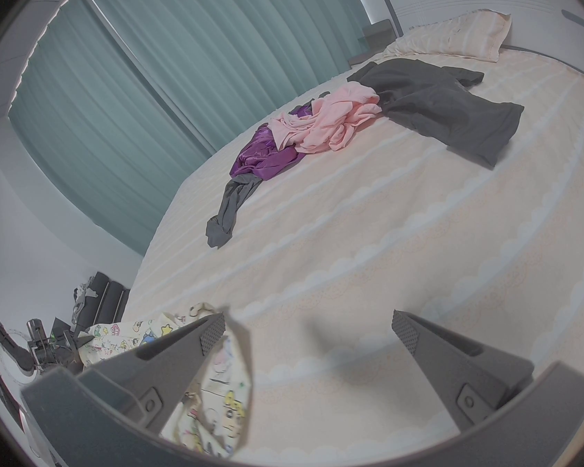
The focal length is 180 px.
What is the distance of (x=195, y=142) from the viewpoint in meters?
1.295

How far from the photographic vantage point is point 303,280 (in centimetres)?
19.0

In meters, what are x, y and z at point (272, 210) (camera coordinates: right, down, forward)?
(-0.032, -0.040, 0.303)

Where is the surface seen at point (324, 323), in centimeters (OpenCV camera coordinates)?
(2.9, 8.1, 15.1)

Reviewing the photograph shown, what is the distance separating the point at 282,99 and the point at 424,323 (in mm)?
1601

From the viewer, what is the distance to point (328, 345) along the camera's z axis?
5.40 inches

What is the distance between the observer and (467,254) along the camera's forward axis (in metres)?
0.110

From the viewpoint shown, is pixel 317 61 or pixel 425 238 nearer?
pixel 425 238

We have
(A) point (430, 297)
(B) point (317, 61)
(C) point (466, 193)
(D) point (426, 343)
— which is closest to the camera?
(D) point (426, 343)

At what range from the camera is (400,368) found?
0.097 metres

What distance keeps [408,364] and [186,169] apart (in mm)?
1814

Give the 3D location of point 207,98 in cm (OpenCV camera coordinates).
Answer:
(-65.5, -101.0, 108.9)

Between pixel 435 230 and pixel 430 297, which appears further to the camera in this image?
pixel 435 230

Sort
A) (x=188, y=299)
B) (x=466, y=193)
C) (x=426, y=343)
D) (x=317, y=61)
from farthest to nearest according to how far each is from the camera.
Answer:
(x=317, y=61), (x=188, y=299), (x=466, y=193), (x=426, y=343)

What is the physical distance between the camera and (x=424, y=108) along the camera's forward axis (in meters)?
0.192

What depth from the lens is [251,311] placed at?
0.203 meters

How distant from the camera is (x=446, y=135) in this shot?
173mm

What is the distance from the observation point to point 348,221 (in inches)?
7.95

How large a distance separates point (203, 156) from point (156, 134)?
17.98 inches

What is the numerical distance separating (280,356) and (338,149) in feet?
1.086

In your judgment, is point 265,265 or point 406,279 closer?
point 406,279

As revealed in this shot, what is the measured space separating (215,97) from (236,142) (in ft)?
1.919

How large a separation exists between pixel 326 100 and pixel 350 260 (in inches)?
12.93
